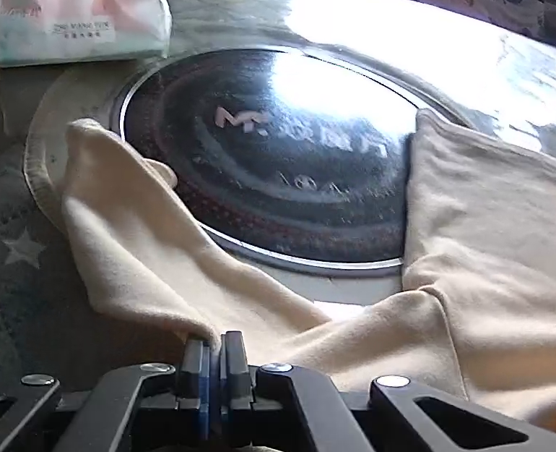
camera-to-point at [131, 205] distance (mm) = 214
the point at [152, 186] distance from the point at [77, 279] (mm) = 51
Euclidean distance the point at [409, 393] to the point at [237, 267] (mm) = 126
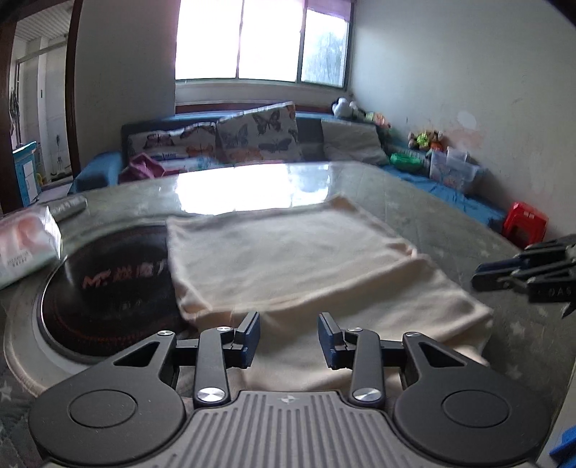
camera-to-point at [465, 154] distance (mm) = 1623
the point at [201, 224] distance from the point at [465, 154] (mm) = 2069
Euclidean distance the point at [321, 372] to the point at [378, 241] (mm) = 216
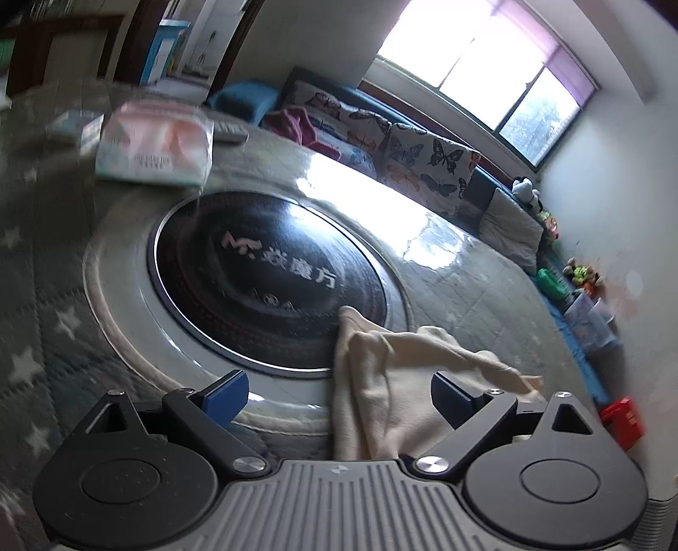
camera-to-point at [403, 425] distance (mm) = 197
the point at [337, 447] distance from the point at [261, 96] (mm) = 1460
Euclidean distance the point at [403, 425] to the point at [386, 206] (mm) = 392
